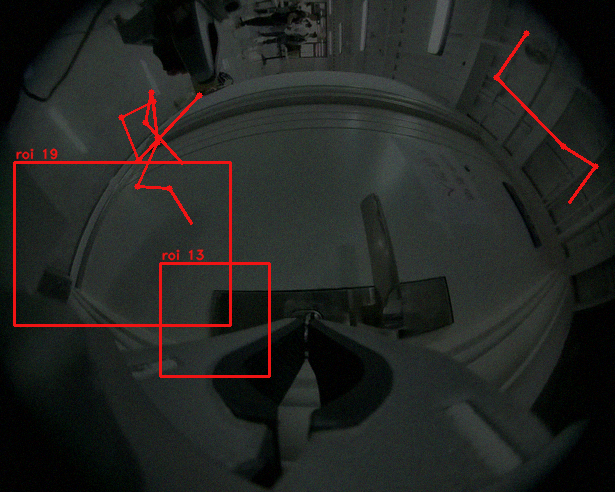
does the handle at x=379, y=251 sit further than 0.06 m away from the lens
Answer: yes
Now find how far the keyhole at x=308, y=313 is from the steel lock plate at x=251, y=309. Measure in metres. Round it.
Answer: about 0.07 m
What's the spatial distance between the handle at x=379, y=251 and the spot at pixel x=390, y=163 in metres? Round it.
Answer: about 0.27 m
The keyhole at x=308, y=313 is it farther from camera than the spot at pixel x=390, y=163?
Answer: no
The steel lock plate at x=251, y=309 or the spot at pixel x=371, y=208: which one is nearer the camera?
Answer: the spot at pixel x=371, y=208
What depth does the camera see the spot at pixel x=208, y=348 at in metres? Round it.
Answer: about 0.05 m
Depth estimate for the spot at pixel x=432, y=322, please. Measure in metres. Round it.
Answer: about 0.14 m
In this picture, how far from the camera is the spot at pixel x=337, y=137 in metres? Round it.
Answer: about 0.33 m
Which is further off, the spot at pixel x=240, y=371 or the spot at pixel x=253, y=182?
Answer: the spot at pixel x=253, y=182
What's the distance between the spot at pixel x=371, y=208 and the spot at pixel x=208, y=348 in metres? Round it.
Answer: about 0.16 m
